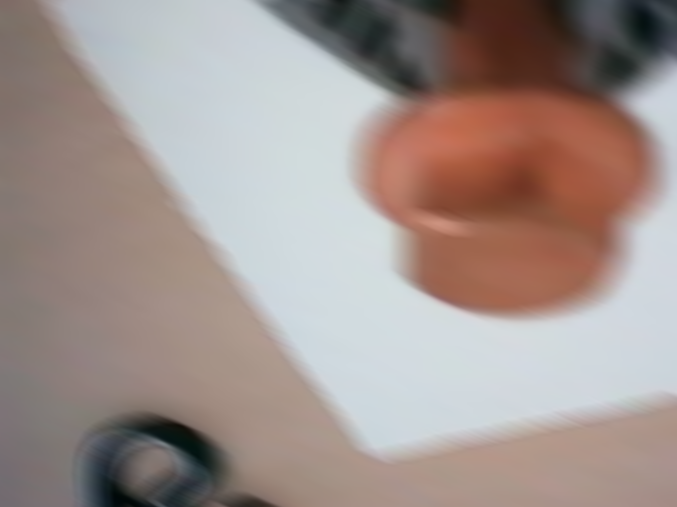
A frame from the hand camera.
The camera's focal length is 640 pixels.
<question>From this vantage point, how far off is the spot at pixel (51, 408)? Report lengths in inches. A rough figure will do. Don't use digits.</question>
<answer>Nine inches</answer>
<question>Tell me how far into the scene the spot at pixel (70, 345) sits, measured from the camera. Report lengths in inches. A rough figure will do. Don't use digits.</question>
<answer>Nine inches</answer>
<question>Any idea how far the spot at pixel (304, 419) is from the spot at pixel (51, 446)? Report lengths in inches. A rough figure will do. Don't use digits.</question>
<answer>Four inches</answer>
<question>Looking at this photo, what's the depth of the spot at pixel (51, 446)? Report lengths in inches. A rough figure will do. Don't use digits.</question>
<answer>Ten inches</answer>
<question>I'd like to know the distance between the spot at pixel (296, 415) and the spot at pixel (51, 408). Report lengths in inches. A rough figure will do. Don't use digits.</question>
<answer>Four inches</answer>
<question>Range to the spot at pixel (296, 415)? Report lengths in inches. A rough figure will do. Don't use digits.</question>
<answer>Ten inches</answer>
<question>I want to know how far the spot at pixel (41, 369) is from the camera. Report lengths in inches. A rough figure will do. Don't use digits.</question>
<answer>Nine inches</answer>
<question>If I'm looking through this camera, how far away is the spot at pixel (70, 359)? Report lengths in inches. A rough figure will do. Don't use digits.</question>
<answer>Nine inches</answer>
